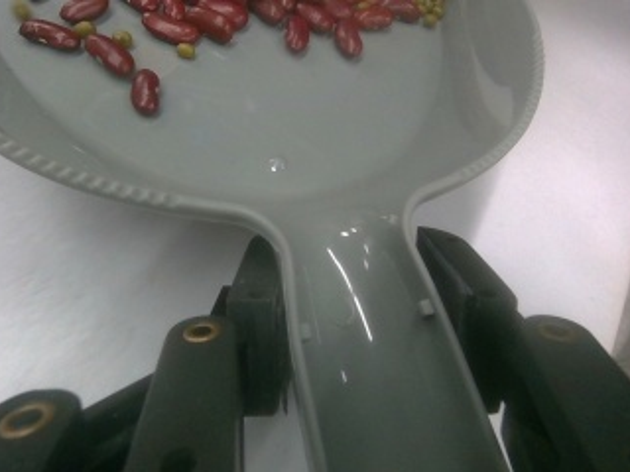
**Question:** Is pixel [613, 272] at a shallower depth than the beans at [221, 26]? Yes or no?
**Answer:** No

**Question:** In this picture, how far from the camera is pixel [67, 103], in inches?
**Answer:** 3.9 inches

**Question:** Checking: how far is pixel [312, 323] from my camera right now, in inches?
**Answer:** 3.1 inches

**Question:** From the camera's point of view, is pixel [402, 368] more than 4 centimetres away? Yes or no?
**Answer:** Yes

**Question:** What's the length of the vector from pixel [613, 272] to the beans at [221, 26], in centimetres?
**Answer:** 16.5 centimetres

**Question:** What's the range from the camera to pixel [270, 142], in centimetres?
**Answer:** 11.6 centimetres

